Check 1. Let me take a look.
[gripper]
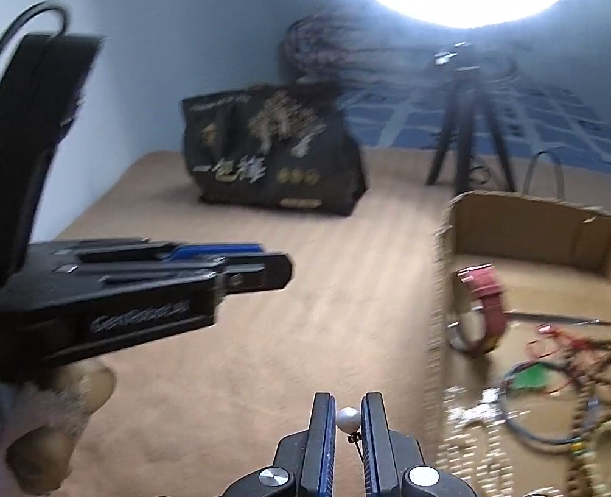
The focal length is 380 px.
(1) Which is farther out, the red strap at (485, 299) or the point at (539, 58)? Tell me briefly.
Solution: I think the point at (539, 58).
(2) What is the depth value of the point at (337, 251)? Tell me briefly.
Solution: I'd estimate 365 millimetres.
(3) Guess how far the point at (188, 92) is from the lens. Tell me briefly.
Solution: The camera is 811 millimetres from the point at (188, 92).
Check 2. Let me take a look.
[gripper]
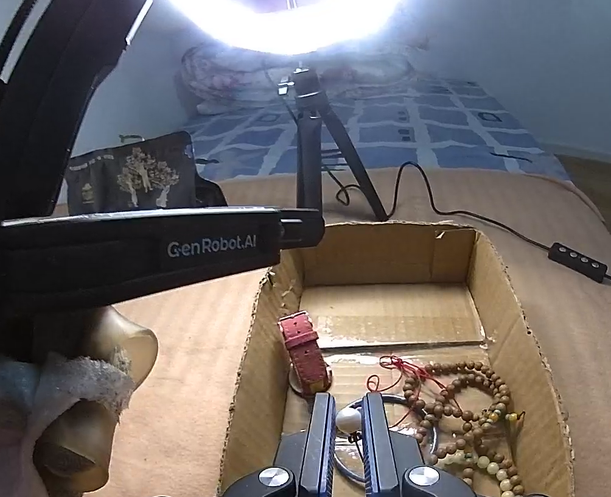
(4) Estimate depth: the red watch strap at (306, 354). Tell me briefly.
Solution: Looks like 224 millimetres.
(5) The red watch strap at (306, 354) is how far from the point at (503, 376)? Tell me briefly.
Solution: About 138 millimetres apart.
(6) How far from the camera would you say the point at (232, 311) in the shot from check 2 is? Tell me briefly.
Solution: Maybe 347 millimetres.
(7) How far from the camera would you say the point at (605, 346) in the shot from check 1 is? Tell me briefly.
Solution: That's 206 millimetres.
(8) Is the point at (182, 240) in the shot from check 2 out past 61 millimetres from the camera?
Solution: Yes.
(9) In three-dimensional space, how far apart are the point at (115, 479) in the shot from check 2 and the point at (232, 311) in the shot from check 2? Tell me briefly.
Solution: Around 187 millimetres, point to point.
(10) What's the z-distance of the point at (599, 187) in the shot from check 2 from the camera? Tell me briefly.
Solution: Close to 1164 millimetres.
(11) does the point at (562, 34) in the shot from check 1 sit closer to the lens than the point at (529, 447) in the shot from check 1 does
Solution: No.
